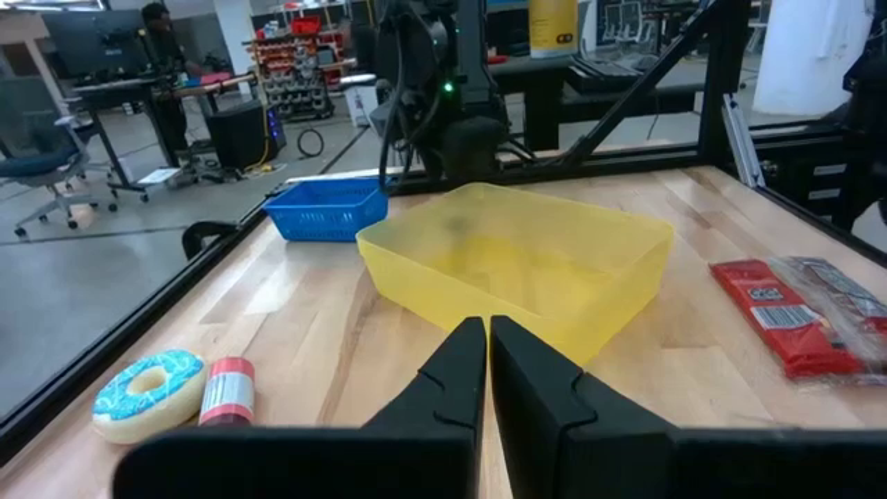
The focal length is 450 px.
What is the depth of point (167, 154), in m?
3.78
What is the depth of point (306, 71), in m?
4.31
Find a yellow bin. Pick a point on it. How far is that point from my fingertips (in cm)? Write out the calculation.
Where the fingertips would meet: at (488, 331), depth ≈ 11.0 cm
Yellow bin: at (546, 261), depth ≈ 49.8 cm
Ahead = object depth − fingertip depth = 49.8 − 11.0 = 38.8 cm
Right of the fingertips ≈ 10.0 cm
Down from the fingertips ≈ -1.0 cm
Distance = √(ahead² + right² + down²) = √(38.8² + 10.0² + (-1.0)²) = 40.1 cm
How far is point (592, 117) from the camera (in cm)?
105.2
